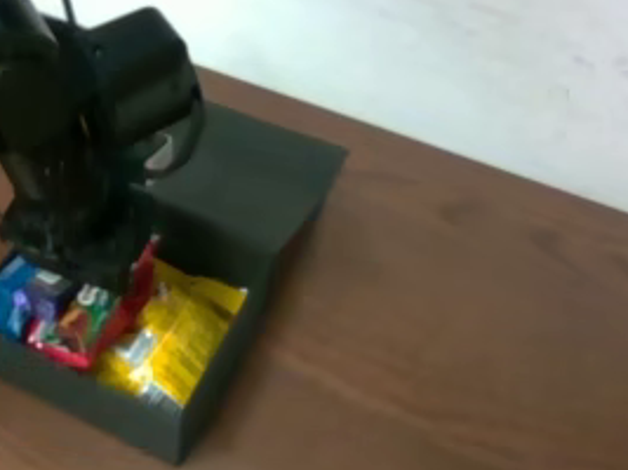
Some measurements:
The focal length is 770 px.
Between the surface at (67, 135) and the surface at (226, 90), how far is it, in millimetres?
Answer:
about 523 millimetres
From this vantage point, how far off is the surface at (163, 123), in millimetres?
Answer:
about 447 millimetres
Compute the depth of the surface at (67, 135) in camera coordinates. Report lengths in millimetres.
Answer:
about 402 millimetres
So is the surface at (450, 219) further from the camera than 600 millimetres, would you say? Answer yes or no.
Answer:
yes
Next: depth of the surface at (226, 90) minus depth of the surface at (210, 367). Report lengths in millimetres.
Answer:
about 317 millimetres
